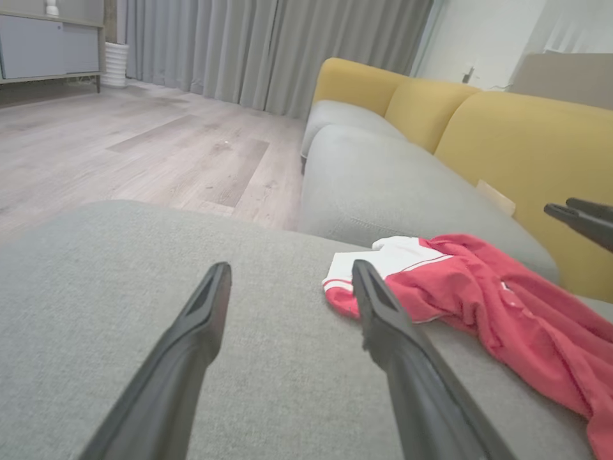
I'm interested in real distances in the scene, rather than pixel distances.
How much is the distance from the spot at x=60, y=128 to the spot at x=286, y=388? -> 200.6 cm.
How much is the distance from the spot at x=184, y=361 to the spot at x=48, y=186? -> 136.8 cm.
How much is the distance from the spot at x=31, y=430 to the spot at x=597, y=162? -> 105.7 cm.
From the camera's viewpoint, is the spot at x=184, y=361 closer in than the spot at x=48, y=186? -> Yep.
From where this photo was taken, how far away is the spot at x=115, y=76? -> 274.8 cm.
